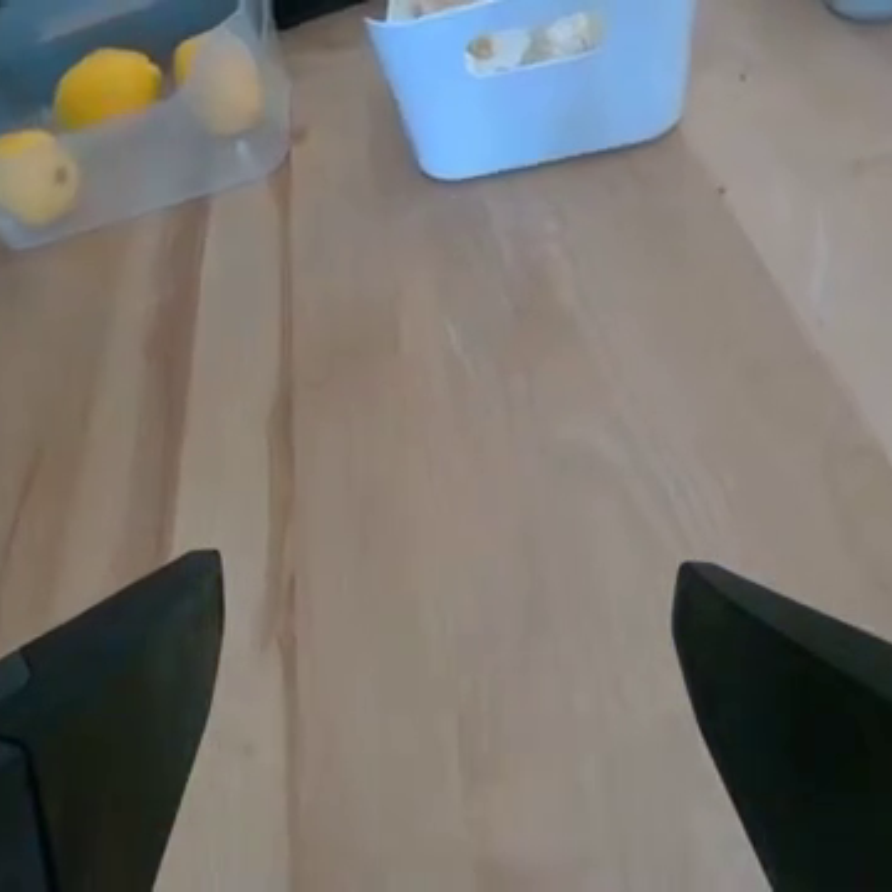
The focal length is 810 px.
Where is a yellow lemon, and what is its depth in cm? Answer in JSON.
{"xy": [112, 83], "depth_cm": 44.0}
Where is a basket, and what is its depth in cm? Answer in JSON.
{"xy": [149, 157], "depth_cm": 42.5}
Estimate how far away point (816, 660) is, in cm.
7.8
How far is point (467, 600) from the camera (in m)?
0.25
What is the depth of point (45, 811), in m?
0.06
